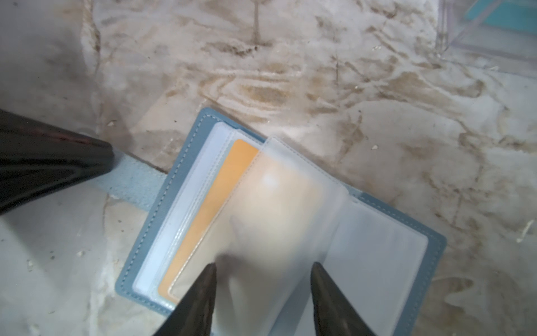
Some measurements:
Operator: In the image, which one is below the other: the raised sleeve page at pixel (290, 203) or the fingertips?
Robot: The fingertips appear below the raised sleeve page at pixel (290, 203) in the image.
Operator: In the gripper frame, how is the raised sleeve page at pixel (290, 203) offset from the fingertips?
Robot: Move the gripper 0.015 meters right, 0.027 meters up and 0.018 meters forward.
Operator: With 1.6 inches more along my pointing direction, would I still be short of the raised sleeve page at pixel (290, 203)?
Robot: no
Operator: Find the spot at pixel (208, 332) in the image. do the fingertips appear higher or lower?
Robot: The fingertips are higher in the image.
